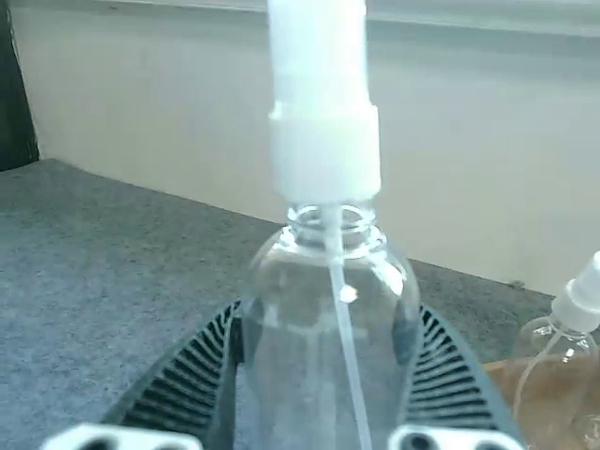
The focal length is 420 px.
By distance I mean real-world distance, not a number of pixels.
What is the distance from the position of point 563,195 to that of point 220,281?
13.14 inches

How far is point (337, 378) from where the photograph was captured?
0.324 ft

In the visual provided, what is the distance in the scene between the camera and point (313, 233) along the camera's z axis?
0.310ft

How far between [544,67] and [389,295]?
346mm

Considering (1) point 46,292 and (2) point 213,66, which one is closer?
(1) point 46,292

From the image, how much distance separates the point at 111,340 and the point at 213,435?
0.300m

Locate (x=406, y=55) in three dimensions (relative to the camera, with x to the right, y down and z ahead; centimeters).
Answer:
(8.9, -15.8, 39.6)

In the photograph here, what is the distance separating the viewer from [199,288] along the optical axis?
406 mm

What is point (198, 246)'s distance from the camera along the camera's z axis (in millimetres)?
472

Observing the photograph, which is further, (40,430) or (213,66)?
(213,66)

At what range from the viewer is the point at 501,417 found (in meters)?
0.082

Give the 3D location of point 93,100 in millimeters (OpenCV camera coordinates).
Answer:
(-298, -171, 582)

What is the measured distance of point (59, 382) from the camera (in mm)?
300

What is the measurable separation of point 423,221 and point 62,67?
1.724 ft

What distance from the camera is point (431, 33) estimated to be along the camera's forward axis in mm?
379

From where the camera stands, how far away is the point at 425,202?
1.465 ft

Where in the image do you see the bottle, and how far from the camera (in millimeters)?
(323,318), 95 millimeters

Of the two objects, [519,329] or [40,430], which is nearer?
[40,430]
